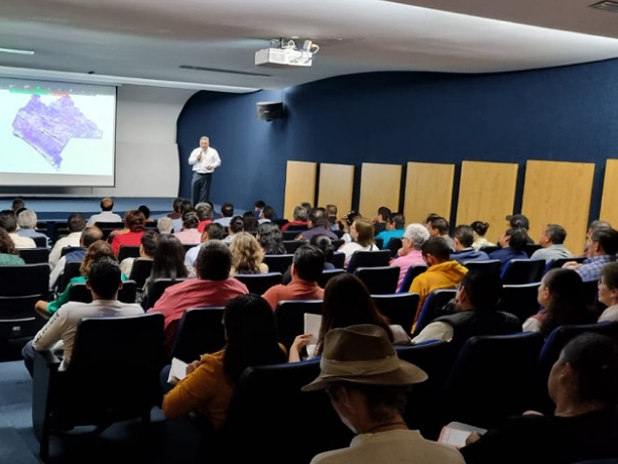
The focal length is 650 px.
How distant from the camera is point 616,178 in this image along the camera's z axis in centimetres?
740

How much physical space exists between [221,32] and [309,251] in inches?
170

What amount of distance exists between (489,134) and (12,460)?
790cm

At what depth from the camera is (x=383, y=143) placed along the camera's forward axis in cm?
1124

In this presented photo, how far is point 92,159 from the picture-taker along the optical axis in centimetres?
1375

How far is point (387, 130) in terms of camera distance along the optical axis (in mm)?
11143

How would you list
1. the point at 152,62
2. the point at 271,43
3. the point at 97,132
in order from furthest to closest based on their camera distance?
1. the point at 97,132
2. the point at 152,62
3. the point at 271,43

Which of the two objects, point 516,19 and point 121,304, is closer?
point 121,304

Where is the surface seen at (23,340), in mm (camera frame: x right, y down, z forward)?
(-2035, 773, 4610)

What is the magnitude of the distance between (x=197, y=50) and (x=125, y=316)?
6464 mm

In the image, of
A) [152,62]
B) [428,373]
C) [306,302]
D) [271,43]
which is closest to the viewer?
[428,373]

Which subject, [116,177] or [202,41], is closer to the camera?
[202,41]

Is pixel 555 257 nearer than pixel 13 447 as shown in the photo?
No

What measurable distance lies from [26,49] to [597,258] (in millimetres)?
8403

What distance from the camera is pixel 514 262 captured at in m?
5.15

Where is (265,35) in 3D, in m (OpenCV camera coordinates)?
(-0.48, -2.18, 7.19)

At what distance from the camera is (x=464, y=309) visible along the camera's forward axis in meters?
3.10

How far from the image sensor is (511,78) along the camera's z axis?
29.5 feet

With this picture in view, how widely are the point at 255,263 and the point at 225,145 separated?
36.3 ft

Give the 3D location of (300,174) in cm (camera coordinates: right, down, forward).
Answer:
(-16, -114, 1268)

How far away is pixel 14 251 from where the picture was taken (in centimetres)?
481

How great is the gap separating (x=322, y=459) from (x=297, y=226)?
270 inches

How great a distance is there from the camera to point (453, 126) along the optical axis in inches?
391
